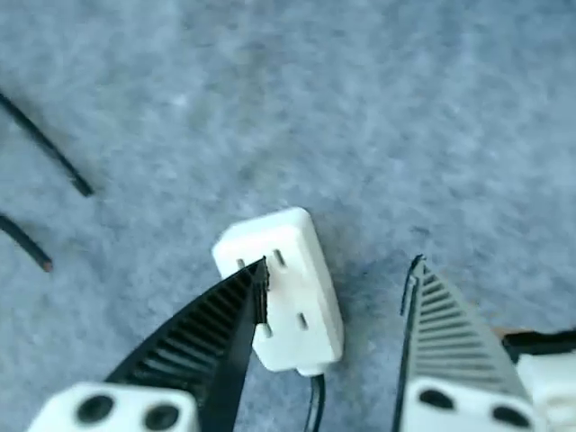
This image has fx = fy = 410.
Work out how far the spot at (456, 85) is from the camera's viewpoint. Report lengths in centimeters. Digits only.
11.4
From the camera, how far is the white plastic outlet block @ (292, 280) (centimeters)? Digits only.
12.6
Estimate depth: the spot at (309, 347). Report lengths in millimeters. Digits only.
133
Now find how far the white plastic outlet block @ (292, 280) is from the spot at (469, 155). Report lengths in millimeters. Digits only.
64
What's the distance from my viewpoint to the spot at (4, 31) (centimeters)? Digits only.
13.0
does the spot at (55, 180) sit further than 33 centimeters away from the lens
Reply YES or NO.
NO
